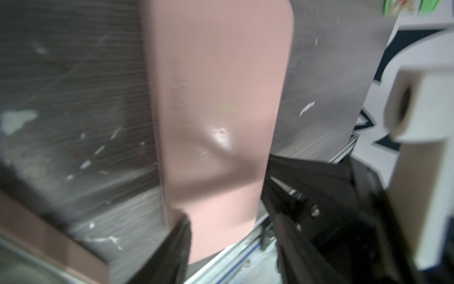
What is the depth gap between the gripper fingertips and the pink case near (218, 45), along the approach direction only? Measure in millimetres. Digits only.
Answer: 11
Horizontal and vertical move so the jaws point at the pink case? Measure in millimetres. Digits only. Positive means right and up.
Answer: [-5, +90]
